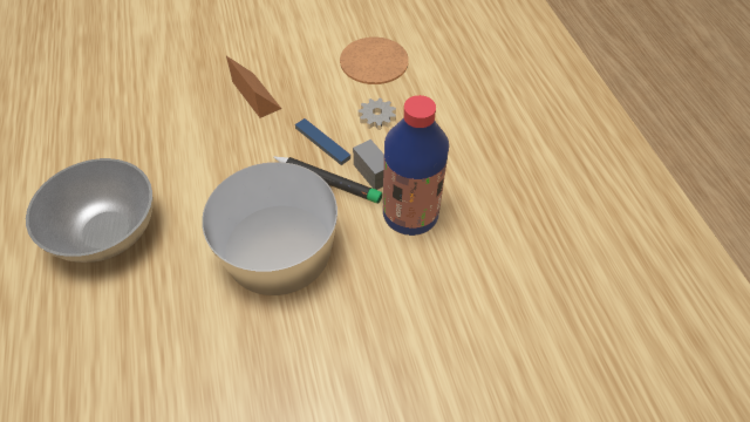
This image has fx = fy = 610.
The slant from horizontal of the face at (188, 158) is 0 deg.
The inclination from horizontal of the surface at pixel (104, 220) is 0 deg.
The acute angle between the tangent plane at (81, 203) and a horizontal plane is 45 deg.
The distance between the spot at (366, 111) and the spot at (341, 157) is 8.2 centimetres.
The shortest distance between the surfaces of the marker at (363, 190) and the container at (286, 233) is 4.0 centimetres.
